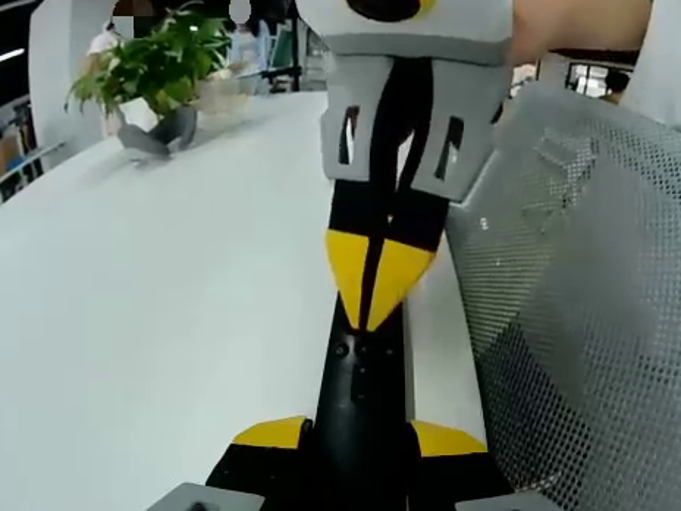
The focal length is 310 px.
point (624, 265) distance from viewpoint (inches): 4.7
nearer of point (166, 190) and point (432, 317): point (432, 317)
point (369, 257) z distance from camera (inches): 5.5
